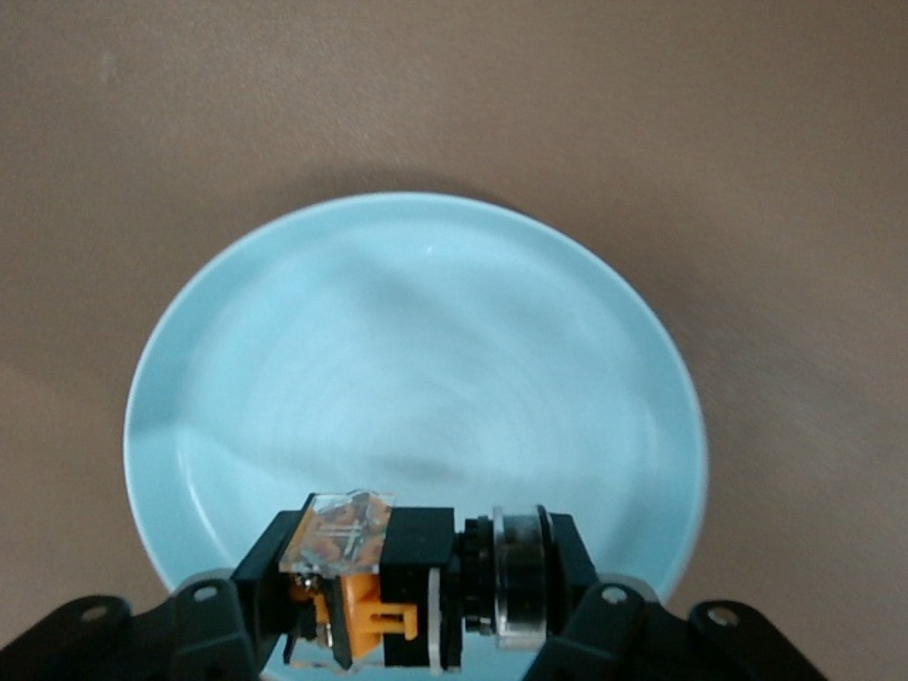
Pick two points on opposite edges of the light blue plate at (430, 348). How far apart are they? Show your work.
Actual size ≈ 17.4 cm
Edge pixels: (133, 388), (696, 397)
Apparent size = √((696 - 133)² + (397 - 388)²) = 563 px
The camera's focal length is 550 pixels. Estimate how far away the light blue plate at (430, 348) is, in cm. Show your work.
Distance from the camera = focal length × actual size / apparent size = 550 × 17.4 / 563 = 17.0 cm
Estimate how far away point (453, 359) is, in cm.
18.1
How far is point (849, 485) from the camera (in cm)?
19.6
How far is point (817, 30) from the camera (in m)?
0.158
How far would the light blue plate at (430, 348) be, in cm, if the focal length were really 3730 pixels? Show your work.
Distance from the camera = focal length × actual size / apparent size = 3730 × 17.4 / 563 = 115.3 cm
